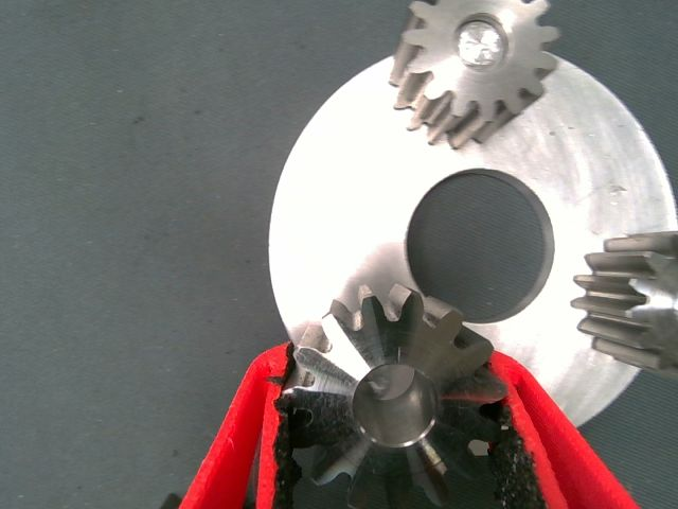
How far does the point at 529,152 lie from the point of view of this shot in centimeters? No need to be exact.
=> about 14 cm
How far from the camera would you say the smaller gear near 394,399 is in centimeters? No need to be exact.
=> about 8 cm
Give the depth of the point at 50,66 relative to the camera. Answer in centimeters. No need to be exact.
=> about 14 cm
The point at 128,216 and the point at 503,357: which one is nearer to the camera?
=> the point at 503,357
